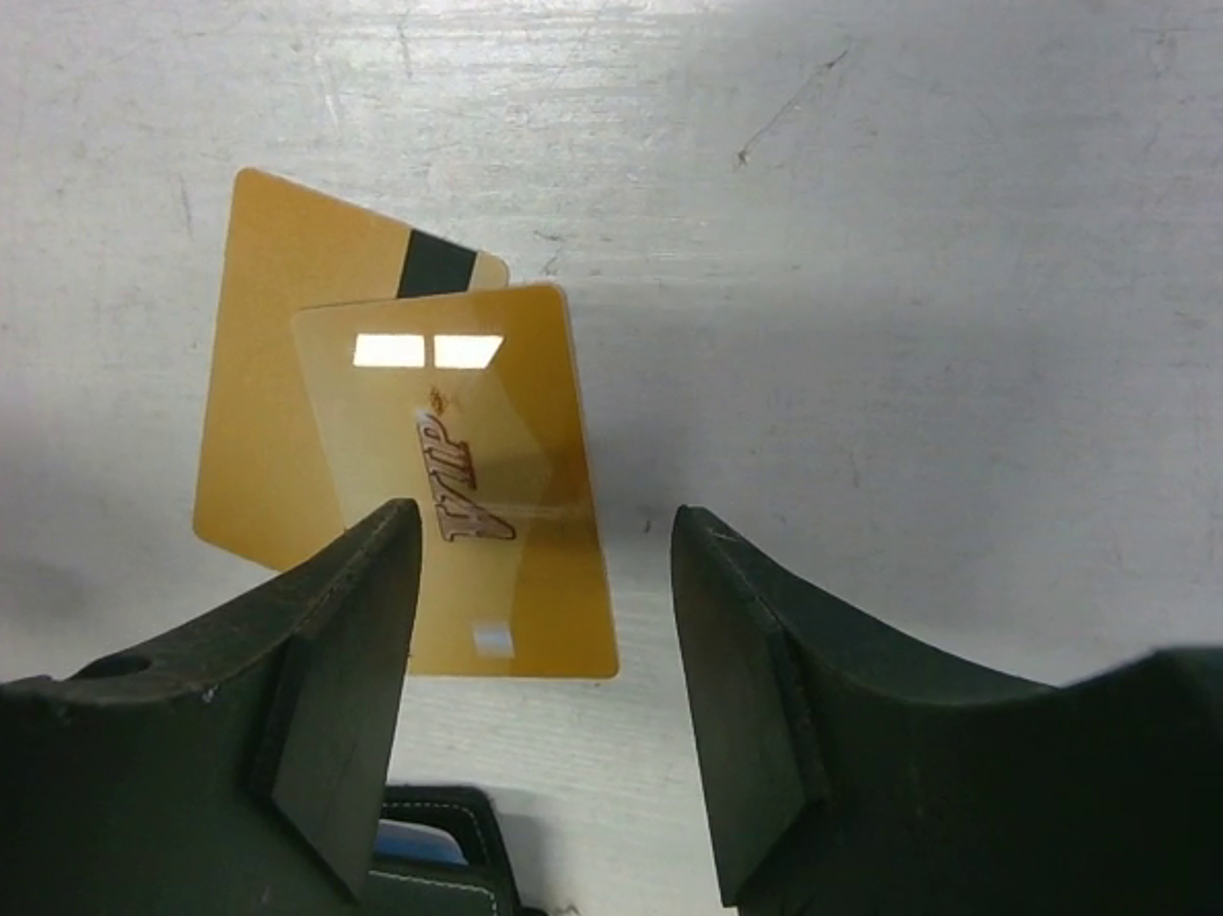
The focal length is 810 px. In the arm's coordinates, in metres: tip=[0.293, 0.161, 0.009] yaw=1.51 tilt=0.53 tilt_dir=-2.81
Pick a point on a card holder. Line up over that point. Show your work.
Card holder: at (396, 884)
Going straight down, the gripper lands at: (555, 497)
Error right in the image: about -0.032 m
Error up in the image: about -0.092 m
Image right, in the arm's axes = (cos(yaw), sin(yaw)) = (cos(1.51), sin(1.51)) = (0.061, 0.998)
Image up, in the arm's axes = (-sin(yaw), cos(yaw)) = (-0.998, 0.061)
Move = error right * image right + error up * image up = -0.032 * (0.061, 0.998) + (-0.092) * (-0.998, 0.061) = (0.090, -0.038) m
Goal = tip + move = (0.293, 0.161) + (0.090, -0.038) = (0.383, 0.123) m
Distance to move = sqrt(0.090^2 + (-0.038)^2) = 0.098 m
Lined up to begin with (within 0.02 m)? 0.098 >= 0.02, so no
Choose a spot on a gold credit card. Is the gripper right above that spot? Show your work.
Gold credit card: at (443, 396)
Going straight down, the gripper lands at: (555, 497)
Error right in the image: about -0.021 m
Error up in the image: about 0.020 m
Image right, in the arm's axes = (cos(yaw), sin(yaw)) = (cos(1.51), sin(1.51)) = (0.061, 0.998)
Image up, in the arm's axes = (-sin(yaw), cos(yaw)) = (-0.998, 0.061)
Move = error right * image right + error up * image up = -0.021 * (0.061, 0.998) + 0.020 * (-0.998, 0.061) = (-0.021, -0.020) m
Goal = tip + move = (0.293, 0.161) + (-0.021, -0.020) = (0.272, 0.141) m
Distance to move = sqrt((-0.021)^2 + (-0.020)^2) = 0.029 m
Lined up (within 0.02 m)? 0.029 >= 0.02, so no
